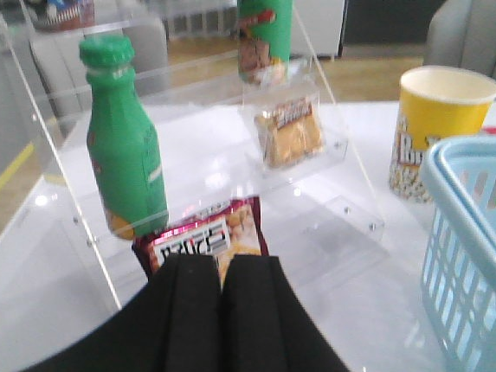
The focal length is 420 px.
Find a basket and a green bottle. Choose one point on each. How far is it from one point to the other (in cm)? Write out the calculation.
Basket: at (460, 166), depth ~ 42.8 cm
Green bottle: at (122, 137), depth ~ 37.7 cm
Offset across the image ~ 32.8 cm
Depth offset = 42.8 - 37.7 = 5.1 cm
Straight-line distance = sqrt(offset across the image**2 + depth offset**2) = sqrt(32.8**2 + 5.1**2) = 33.2 cm
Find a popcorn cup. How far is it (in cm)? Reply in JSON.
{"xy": [445, 99], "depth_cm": 52.1}
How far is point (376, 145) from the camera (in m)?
0.780
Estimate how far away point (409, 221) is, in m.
0.606
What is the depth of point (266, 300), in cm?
9.3
